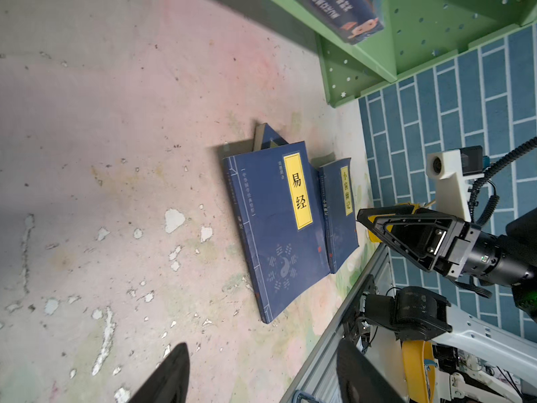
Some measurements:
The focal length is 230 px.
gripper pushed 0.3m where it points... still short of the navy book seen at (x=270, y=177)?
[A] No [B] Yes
[A] No

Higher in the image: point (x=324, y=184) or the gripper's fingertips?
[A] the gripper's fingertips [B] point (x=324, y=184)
[B] point (x=324, y=184)

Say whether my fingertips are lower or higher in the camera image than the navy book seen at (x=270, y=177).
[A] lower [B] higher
[A] lower

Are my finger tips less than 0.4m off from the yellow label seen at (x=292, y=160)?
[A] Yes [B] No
[A] Yes

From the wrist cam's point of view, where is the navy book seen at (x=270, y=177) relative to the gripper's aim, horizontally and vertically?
0.012m to the right, then 0.010m up

